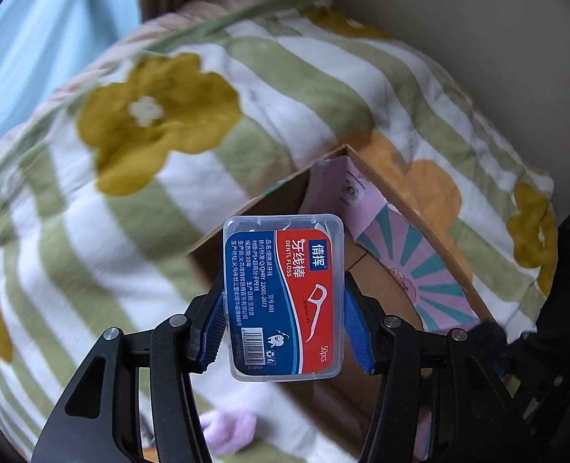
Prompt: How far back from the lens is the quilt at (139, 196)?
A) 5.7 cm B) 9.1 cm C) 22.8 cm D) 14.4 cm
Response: C) 22.8 cm

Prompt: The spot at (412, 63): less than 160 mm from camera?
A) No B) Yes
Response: A) No

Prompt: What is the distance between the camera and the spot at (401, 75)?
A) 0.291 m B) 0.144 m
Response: A) 0.291 m

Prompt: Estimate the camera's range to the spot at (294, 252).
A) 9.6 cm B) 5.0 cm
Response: A) 9.6 cm

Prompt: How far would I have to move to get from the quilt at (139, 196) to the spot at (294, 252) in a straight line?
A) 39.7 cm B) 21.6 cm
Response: B) 21.6 cm

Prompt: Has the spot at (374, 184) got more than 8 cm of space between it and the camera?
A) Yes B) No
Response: A) Yes

